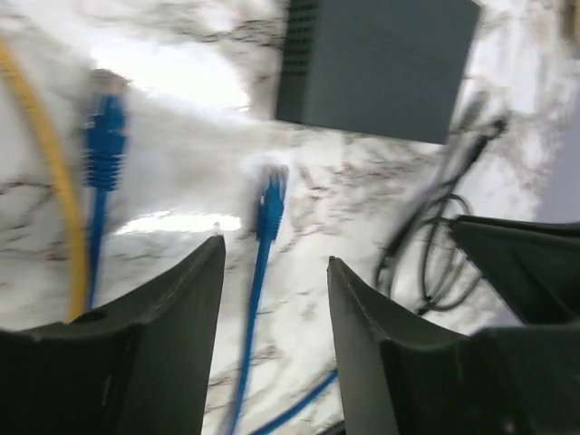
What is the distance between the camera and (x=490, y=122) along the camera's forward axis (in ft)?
1.250

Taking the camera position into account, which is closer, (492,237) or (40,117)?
(40,117)

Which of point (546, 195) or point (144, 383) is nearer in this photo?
point (144, 383)

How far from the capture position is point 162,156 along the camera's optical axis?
0.161 metres

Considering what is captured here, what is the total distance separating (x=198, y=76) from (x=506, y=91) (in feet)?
1.189

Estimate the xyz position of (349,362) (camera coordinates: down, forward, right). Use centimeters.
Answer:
(4.0, 10.1, 1.6)

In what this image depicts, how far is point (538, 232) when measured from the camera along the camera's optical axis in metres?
0.212

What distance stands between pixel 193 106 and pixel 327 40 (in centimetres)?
7.2

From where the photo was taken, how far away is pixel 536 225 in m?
0.231

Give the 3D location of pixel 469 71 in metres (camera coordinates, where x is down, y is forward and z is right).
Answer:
(-0.137, 0.318, 0.161)

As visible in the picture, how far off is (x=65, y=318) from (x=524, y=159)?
21.88 inches

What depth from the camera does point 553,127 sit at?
1.757 feet

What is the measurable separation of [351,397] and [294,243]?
14.2 centimetres

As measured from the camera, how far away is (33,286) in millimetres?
142

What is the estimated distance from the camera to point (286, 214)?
223mm

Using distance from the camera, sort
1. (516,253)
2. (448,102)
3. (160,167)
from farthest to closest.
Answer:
1. (448,102)
2. (516,253)
3. (160,167)

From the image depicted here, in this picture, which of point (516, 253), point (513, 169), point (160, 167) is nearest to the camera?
point (160, 167)

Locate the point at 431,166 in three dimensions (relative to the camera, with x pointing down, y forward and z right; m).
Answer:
(-0.051, 0.324, 0.128)

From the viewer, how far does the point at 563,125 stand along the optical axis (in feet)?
1.854

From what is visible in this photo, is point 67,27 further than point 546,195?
No

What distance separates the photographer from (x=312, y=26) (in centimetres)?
16.6

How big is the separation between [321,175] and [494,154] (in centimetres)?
28.9

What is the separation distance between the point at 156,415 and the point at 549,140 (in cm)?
65.4
